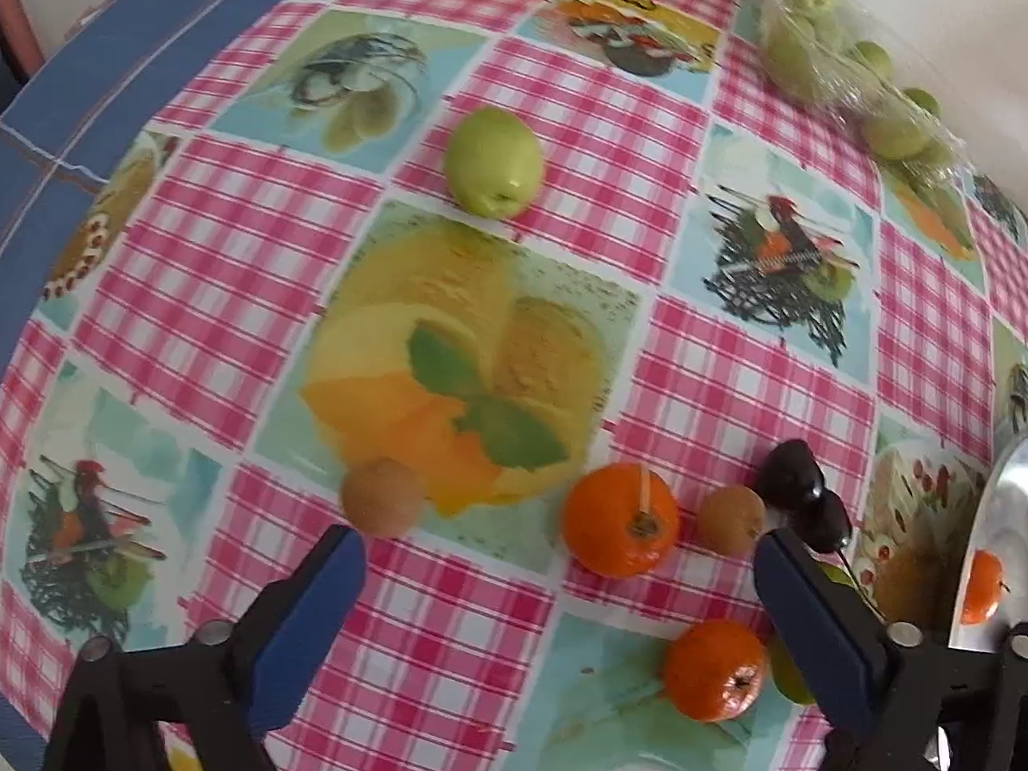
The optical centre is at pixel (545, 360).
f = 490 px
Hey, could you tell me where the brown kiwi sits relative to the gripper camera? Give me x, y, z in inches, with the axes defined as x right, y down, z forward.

(-2.1, 1.3, 5.5)

